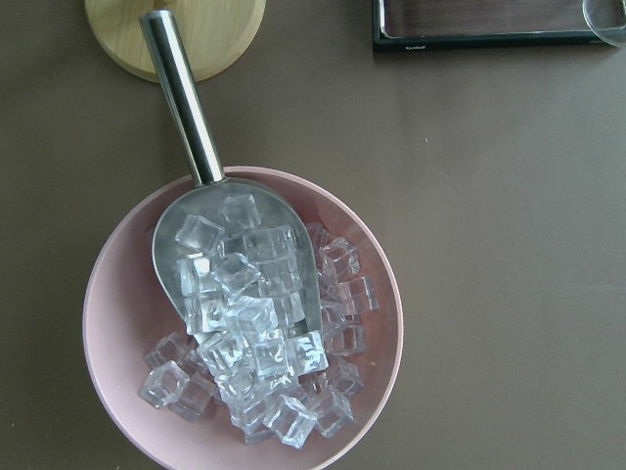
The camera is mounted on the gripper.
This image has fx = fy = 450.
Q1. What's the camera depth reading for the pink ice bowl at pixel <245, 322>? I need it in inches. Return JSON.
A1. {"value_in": 10.8}

